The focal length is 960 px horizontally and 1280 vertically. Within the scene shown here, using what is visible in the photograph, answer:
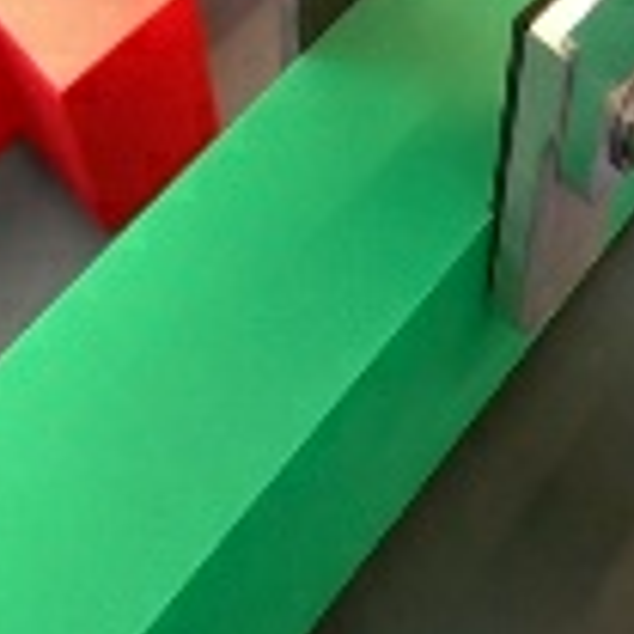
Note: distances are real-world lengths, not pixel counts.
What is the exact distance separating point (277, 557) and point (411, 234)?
0.133 ft

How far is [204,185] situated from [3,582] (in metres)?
0.053

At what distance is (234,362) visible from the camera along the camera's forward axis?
0.134m

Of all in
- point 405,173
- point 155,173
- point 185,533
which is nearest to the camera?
point 185,533

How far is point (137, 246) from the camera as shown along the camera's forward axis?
0.144 m

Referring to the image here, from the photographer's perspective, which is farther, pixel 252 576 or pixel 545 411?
pixel 545 411

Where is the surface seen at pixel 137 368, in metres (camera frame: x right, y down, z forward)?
(-0.025, 0.005, 0.135)

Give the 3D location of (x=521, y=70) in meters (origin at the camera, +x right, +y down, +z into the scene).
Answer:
(0.026, -0.023, 0.120)

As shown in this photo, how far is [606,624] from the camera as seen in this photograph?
0.484ft

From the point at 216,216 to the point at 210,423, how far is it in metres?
0.027

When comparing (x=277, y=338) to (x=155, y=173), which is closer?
(x=277, y=338)

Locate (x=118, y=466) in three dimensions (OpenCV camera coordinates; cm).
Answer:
(-2.6, 1.5, 12.8)

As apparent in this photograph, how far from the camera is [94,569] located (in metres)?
0.123

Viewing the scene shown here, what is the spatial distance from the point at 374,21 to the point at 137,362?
0.061 metres

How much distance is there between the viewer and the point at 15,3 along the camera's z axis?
0.184 m

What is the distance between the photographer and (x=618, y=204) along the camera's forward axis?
6.59 inches

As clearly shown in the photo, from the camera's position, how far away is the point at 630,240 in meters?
0.181

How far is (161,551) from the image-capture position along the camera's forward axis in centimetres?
12.3

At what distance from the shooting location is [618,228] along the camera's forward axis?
18.2 centimetres

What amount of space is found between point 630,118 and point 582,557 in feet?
0.193

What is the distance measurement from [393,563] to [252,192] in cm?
5.1

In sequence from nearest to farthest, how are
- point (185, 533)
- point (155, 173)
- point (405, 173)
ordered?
point (185, 533) → point (405, 173) → point (155, 173)
